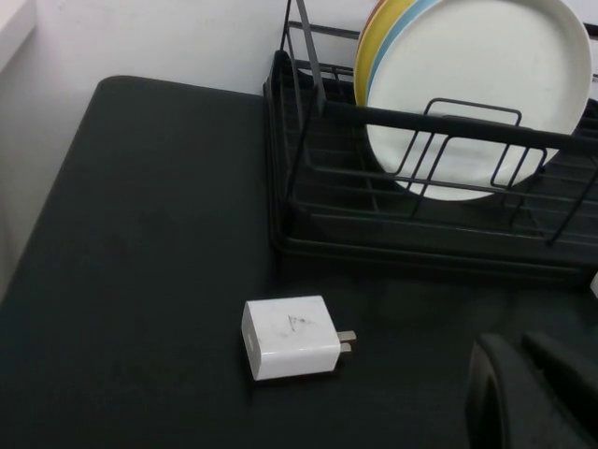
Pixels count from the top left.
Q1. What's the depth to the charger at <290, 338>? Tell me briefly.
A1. From the lens, the charger at <290, 338> is about 353 mm away.

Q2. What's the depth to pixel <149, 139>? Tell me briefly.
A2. From the lens, pixel <149, 139> is about 554 mm away.

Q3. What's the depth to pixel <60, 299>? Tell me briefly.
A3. From the lens, pixel <60, 299> is about 380 mm away.

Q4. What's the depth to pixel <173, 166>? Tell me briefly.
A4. From the lens, pixel <173, 166> is about 527 mm away.

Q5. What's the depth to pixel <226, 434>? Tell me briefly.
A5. From the lens, pixel <226, 434> is about 328 mm away.

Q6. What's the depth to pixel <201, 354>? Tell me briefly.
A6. From the lens, pixel <201, 354> is about 367 mm away.

